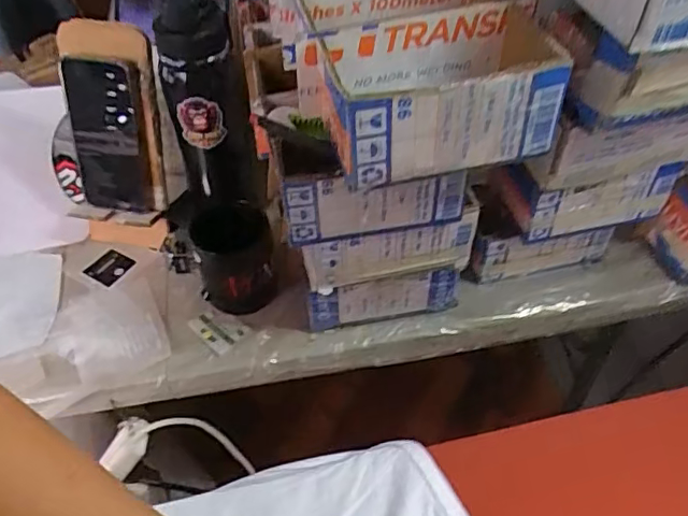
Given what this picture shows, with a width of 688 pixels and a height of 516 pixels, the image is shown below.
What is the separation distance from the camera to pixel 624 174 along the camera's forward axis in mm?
554

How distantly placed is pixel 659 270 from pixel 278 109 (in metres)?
0.472

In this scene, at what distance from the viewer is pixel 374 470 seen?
39.5 centimetres

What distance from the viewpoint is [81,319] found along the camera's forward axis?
2.108 ft

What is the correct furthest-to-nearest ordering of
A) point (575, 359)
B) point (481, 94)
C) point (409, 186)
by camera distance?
1. point (575, 359)
2. point (409, 186)
3. point (481, 94)

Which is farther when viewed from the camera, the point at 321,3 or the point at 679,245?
the point at 679,245

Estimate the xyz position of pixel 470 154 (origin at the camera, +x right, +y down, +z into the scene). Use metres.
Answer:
(0.087, -0.071, 0.411)

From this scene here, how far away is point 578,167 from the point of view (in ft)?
1.718

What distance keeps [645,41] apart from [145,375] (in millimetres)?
519

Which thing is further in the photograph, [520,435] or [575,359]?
[575,359]

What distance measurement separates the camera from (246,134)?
685mm

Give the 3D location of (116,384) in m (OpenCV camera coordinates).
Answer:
(-0.227, 0.126, 0.598)

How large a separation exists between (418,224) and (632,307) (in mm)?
304

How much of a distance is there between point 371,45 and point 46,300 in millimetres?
483

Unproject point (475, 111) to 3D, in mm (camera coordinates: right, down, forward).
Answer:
(85, -95, 387)

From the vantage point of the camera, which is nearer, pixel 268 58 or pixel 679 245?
pixel 268 58

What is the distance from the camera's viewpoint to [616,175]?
1.812 feet

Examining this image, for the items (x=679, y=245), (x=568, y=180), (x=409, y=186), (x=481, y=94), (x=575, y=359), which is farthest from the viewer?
(x=575, y=359)

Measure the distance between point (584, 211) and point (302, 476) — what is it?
1.237ft

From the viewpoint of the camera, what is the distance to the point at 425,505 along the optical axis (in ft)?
1.240

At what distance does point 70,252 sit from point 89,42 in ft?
0.824

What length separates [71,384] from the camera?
0.602 metres

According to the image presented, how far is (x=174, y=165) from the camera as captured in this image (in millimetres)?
780
